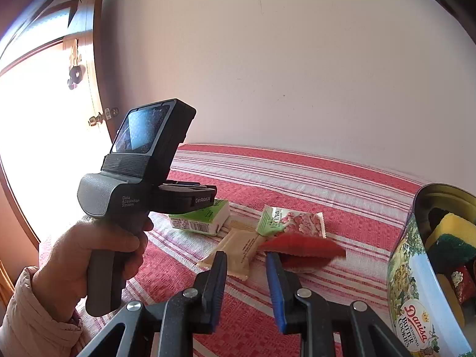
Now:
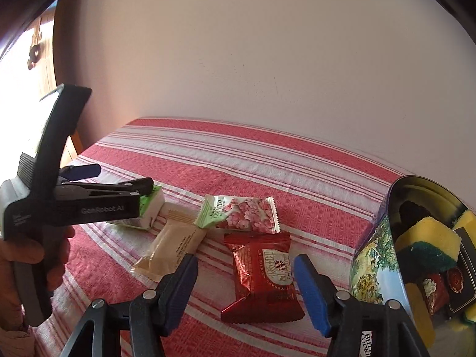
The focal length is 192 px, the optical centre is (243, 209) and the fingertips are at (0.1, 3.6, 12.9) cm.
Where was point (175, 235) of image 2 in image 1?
[240, 239]
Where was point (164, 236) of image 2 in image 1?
[230, 239]
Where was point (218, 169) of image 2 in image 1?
[270, 189]
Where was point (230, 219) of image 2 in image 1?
[287, 230]
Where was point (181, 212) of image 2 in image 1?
[242, 222]
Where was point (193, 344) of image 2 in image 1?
[251, 330]
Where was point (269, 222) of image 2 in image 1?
[318, 235]
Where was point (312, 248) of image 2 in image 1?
[354, 251]
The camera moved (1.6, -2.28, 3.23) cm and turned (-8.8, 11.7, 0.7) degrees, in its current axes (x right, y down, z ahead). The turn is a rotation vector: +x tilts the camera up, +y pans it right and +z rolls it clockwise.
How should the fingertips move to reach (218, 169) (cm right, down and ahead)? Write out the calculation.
Same point in image 1: (270, 189)
Lens distortion: too large to triangulate
Estimated depth ≈ 26.3 cm
Right of the camera = (x - centre x) · depth / focal length = (218 - 243) · 26.3 / 192 = -3.4 cm
Down from the camera = (y - centre y) · depth / focal length = (169 - 209) · 26.3 / 192 = -5.5 cm
Offset = (right, down, depth) - fingertips = (-3.4, -5.5, 26.3) - (0.1, 3.6, 12.9) = (-3.5, -9.1, 13.4) cm
Between the fingers? no
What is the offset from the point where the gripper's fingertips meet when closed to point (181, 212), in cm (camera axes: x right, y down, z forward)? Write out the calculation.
Same point in image 1: (242, 222)
Lens distortion: too large to triangulate
Estimated depth ≈ 18.6 cm
Right of the camera ≈ -6.3 cm
Down from the camera ≈ 0.3 cm
Offset = (right, down, depth) - fingertips = (-6.3, 0.3, 18.6) - (0.1, 3.6, 12.9) = (-6.4, -3.3, 5.7) cm
Between the fingers? no
